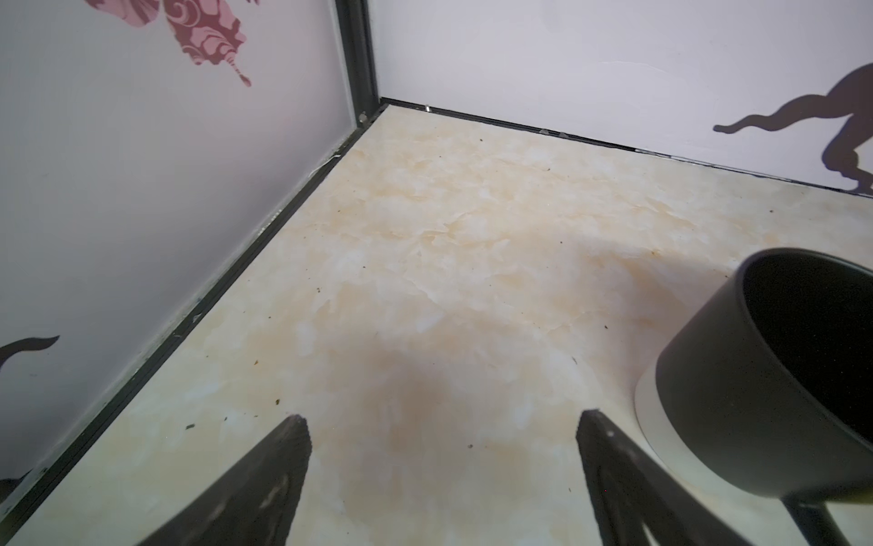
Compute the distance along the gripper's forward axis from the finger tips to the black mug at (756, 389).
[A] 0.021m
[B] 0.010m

[A] 0.021m

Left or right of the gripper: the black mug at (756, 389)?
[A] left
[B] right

[B] right

